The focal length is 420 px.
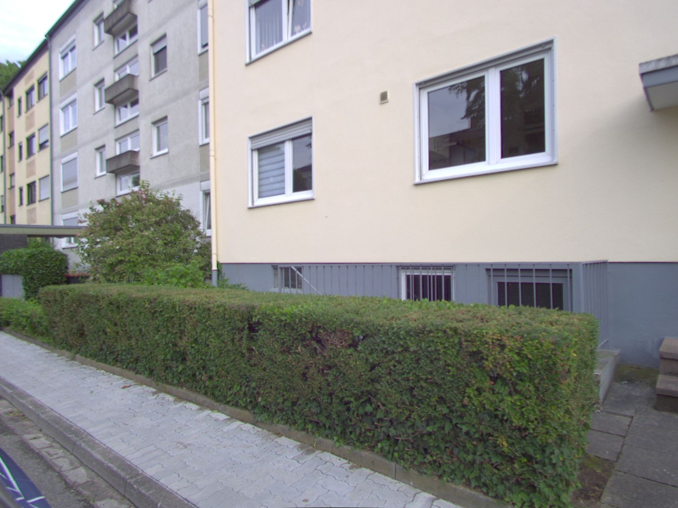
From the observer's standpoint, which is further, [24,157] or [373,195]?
[24,157]

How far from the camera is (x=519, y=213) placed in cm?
497

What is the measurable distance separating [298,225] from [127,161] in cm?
1124

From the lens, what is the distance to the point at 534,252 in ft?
15.8

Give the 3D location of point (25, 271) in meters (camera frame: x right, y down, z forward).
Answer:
(-7.82, 0.42, 10.50)

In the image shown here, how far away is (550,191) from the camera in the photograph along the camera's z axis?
473 cm

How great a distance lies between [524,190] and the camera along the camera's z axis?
16.1 feet

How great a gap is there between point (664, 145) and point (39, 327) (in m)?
9.52

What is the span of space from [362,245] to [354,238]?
0.21 meters

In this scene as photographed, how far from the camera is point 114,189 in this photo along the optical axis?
1715 centimetres

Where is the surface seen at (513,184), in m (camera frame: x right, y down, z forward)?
(2.05, -0.80, 4.98)

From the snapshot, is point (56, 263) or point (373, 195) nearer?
point (373, 195)

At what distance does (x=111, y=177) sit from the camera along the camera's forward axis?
1729 cm

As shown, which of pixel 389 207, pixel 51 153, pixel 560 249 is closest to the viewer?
pixel 560 249

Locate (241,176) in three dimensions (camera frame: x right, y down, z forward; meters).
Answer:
(-1.93, -1.50, 8.37)

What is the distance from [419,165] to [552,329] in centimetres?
435

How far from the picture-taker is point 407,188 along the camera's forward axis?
593cm

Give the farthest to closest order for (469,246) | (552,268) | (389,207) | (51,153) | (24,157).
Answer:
(24,157) > (51,153) > (389,207) > (469,246) > (552,268)

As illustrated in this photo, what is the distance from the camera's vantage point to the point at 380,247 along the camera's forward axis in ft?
20.4

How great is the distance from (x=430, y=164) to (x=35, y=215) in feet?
86.2

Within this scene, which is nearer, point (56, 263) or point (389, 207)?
point (389, 207)

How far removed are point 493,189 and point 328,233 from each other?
8.95 ft

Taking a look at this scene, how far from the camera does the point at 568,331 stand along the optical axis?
7709 millimetres
